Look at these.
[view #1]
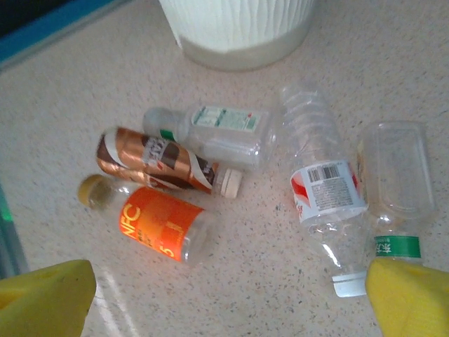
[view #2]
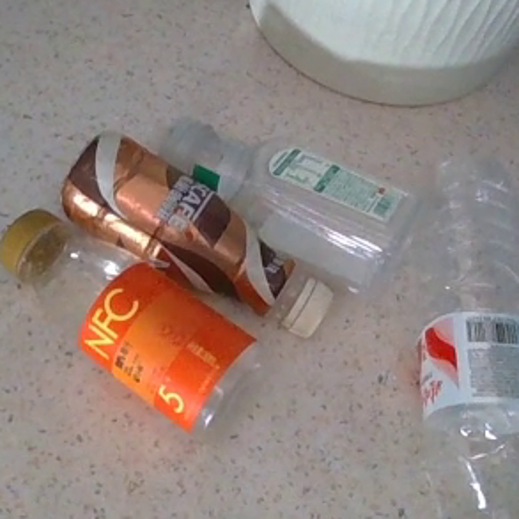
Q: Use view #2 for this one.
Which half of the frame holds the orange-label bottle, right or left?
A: left
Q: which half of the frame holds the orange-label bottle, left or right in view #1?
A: left
